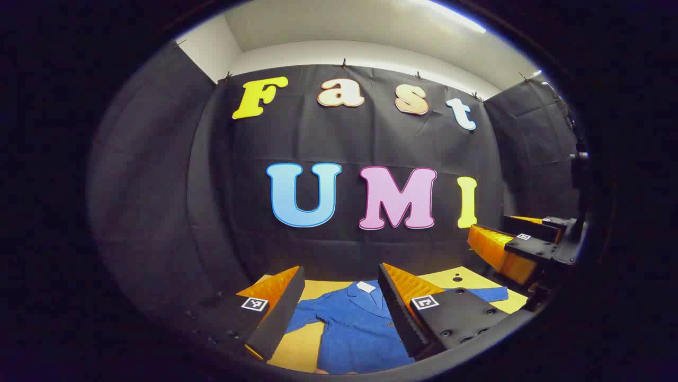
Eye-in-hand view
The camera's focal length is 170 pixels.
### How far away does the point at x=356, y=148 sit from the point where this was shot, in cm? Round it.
The depth is 73 centimeters.

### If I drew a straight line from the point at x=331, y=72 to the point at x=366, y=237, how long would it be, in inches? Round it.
Somewhere around 40 inches.

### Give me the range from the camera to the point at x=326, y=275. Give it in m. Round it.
Depth: 0.74 meters.

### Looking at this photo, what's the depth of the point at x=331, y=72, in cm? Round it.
The depth is 72 centimeters.

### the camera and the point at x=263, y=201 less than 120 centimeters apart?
Yes

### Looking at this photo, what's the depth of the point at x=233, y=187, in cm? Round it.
I'd estimate 72 centimeters.

